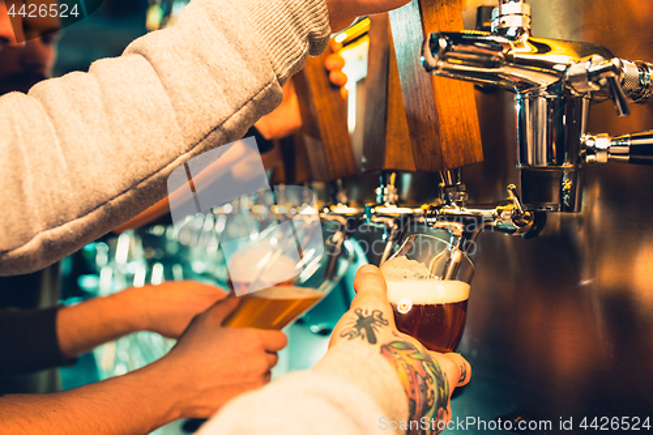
Teleop here, how wide is the second beer glass @ (430,290) so I can set the jaws (millimetres)? Number only.
=> 80
Camera-to-chrome beer tap @ (478,214) range (millimetres)? Number only.
=> 491
How far into the scene is the wooden tap column @ (384,106), counting from the camera (millimetres)? Number only.
=> 657
